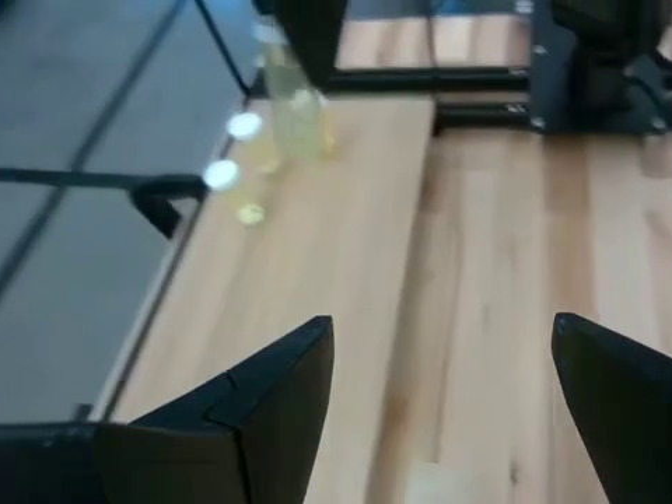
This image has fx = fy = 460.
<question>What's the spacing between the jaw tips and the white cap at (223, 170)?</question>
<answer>292mm</answer>
